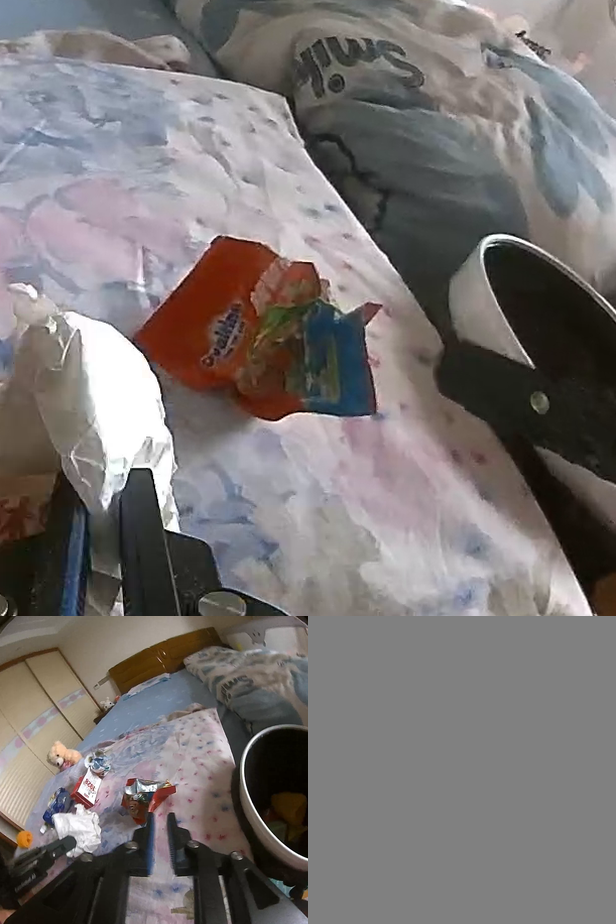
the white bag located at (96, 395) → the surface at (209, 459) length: 0.098m
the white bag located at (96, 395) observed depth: 0.106m
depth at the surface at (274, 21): 0.613m
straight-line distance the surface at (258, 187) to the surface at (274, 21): 0.355m
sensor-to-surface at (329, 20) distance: 0.547m
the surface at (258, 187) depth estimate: 0.344m
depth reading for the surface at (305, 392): 0.205m
